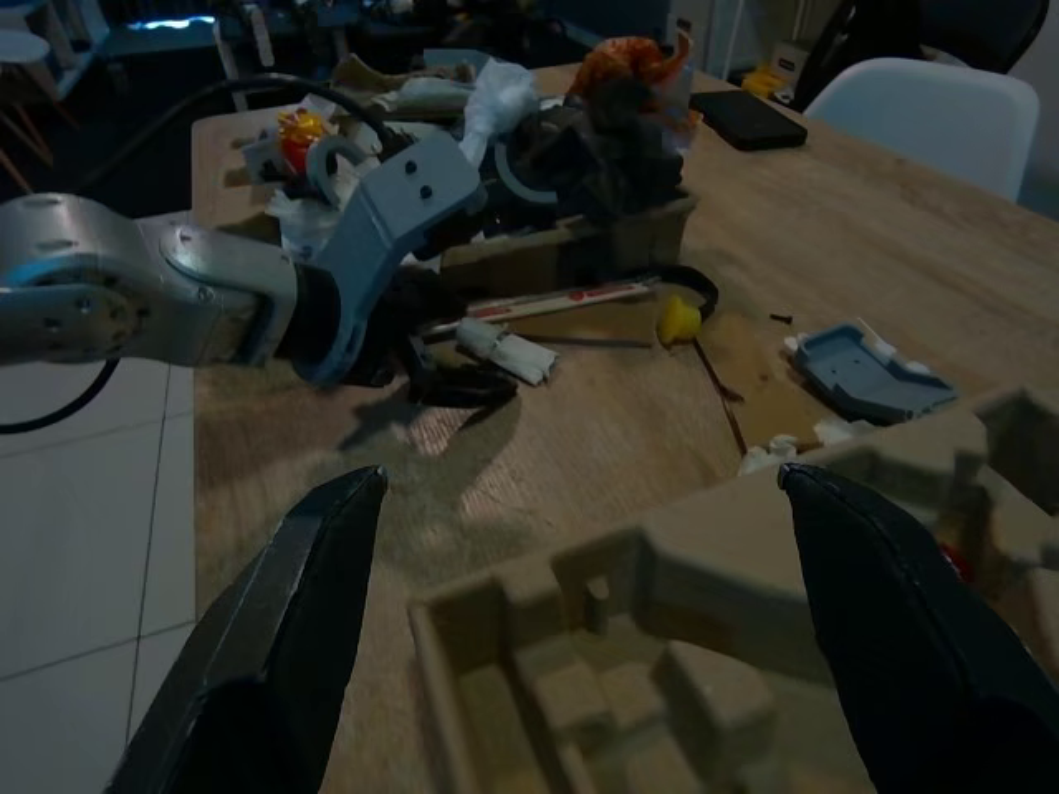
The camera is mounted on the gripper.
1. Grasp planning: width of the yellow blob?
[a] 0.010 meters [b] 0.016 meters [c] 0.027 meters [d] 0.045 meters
c
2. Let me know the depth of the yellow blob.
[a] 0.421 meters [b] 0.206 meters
a
